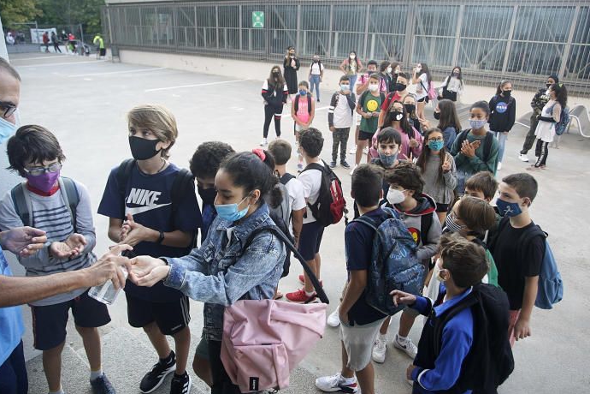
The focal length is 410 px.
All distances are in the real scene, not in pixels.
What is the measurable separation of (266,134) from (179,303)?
609 cm

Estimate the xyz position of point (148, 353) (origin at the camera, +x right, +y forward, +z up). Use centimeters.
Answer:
(-108, 305, -115)

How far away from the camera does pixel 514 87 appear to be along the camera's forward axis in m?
12.0

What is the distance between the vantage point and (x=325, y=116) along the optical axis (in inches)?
458

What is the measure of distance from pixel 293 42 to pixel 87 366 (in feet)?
52.0

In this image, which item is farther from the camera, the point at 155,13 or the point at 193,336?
the point at 155,13

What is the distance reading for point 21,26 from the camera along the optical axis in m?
31.2

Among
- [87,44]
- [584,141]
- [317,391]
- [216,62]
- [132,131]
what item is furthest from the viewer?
[87,44]

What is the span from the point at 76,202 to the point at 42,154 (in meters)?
0.34

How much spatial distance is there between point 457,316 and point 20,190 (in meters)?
2.31

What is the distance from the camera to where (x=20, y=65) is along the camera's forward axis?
65.6 feet

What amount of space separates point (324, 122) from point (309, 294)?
7.78 meters

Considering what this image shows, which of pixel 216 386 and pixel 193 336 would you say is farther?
pixel 193 336

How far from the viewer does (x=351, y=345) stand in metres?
2.47

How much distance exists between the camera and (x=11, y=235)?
6.69ft

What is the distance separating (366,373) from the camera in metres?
2.51

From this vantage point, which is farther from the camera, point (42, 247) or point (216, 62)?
point (216, 62)

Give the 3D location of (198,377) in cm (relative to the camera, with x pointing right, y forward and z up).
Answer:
(-60, 258, -112)

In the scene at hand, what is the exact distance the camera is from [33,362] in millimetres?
2900

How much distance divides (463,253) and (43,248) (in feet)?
7.00

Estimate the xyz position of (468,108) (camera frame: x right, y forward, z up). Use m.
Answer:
(4.98, 11.79, 2.55)

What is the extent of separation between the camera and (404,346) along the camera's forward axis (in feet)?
10.7

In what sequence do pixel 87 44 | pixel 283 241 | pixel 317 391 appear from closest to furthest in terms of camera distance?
pixel 283 241 → pixel 317 391 → pixel 87 44
